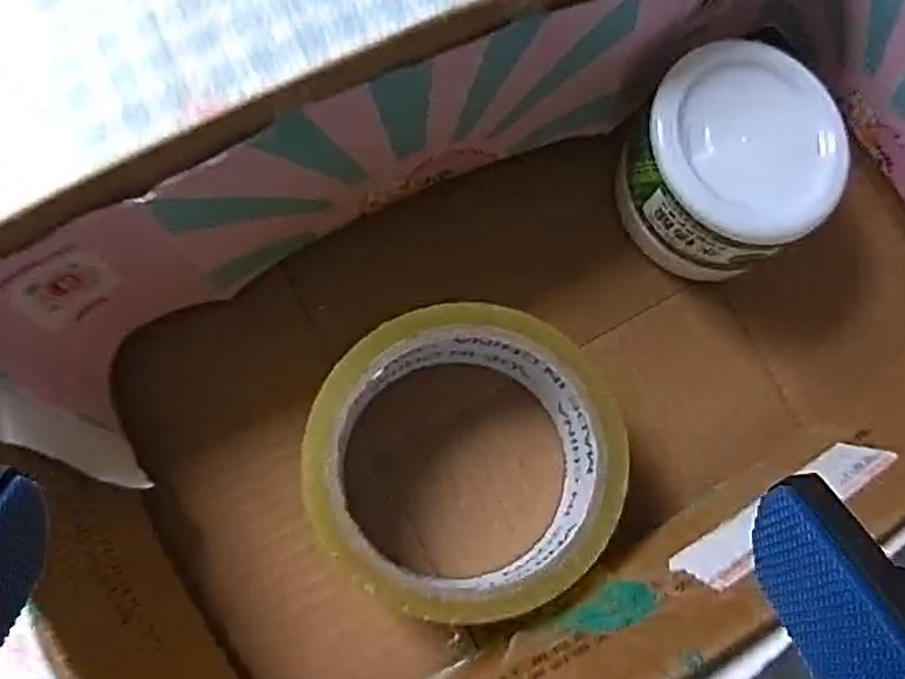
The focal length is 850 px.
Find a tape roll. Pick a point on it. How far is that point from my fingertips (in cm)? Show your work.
Where the fingertips would meet: at (403, 462), depth ~ 13.1 cm
Tape roll: at (483, 335), depth ~ 26.4 cm
Ahead = object depth - fingertip depth = 26.4 - 13.1 = 13.3 cm
Right of the fingertips ~ 2.5 cm
Down from the fingertips ~ -0.6 cm
Straight-line distance = sqrt(ahead**2 + right**2 + down**2) = sqrt(13.3**2 + 2.5**2 + (-0.6)**2) = 13.5 cm
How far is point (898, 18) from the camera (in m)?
0.28
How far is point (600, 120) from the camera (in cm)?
31.8
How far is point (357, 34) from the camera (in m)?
0.34
